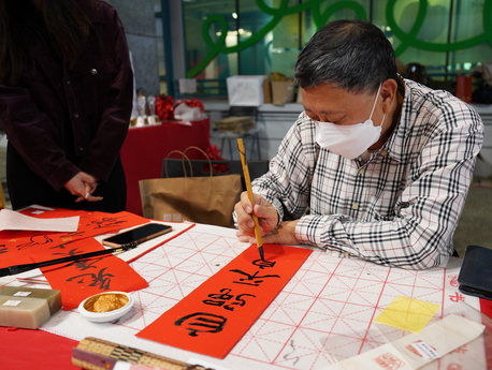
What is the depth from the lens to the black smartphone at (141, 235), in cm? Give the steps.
Edge pixels: (107, 245), (168, 225)
True size across the view ~ 20.0 cm
Size in pixels = sqrt((168 - 107)**2 + (245 - 225)**2) = 64 px
Focal length ~ 380 px
Distance = focal length * true size / size in pixels = 380 * 20.0 / 64 = 118.8 cm
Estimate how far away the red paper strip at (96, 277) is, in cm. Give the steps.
Edge pixels: (31, 255), (147, 286)
True size across the view ~ 29.4 cm
Size in pixels = sqrt((147 - 31)**2 + (286 - 255)**2) = 120 px
Distance = focal length * true size / size in pixels = 380 * 29.4 / 120 = 93.1 cm
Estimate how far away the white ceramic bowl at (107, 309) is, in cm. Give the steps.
Edge pixels: (79, 312), (134, 301)
True size across the view ~ 10.9 cm
Size in pixels = sqrt((134 - 79)**2 + (312 - 301)**2) = 56 px
Distance = focal length * true size / size in pixels = 380 * 10.9 / 56 = 74.0 cm
